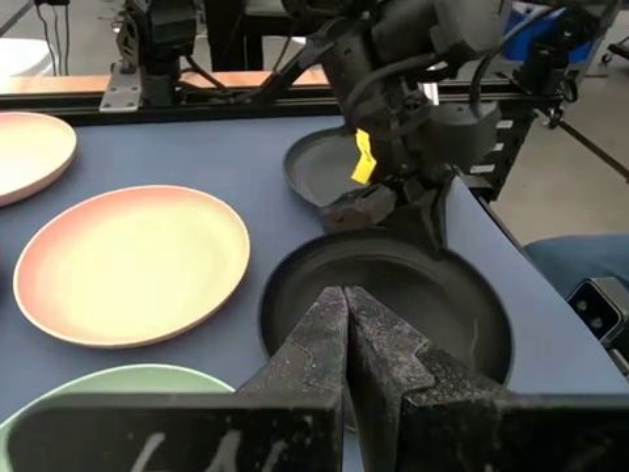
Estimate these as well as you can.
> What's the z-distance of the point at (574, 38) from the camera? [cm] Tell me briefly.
The point at (574, 38) appears at a camera distance of 63.7 centimeters.
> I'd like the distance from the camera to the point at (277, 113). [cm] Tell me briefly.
The point at (277, 113) appears at a camera distance of 62.2 centimeters.
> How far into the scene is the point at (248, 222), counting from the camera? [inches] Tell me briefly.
The camera sees the point at (248, 222) at a depth of 17.5 inches.
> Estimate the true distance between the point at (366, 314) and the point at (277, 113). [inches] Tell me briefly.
The straight-line distance between the point at (366, 314) and the point at (277, 113) is 22.5 inches.
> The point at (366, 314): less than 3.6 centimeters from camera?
No
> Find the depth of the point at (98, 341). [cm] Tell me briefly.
From the lens, the point at (98, 341) is about 30.2 centimeters away.
